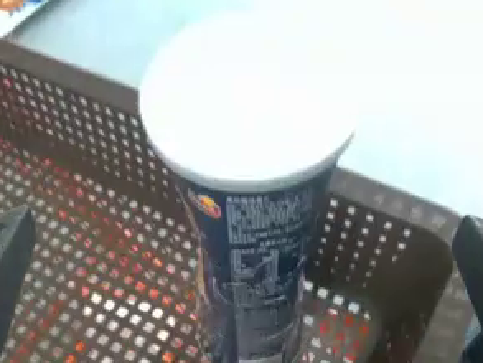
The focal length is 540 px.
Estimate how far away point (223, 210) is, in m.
0.213
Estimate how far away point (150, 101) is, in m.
0.217
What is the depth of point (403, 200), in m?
0.308
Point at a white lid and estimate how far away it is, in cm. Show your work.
Location: (246, 108)
Edge pixels: (154, 145), (336, 63)
Apparent span = √((336 − 154)² + (145 − 63)²) = 200 px
Actual span ≈ 7.6 cm
Distance = focal length × actual span / apparent span = 540 × 7.6 / 200 = 20.5 cm
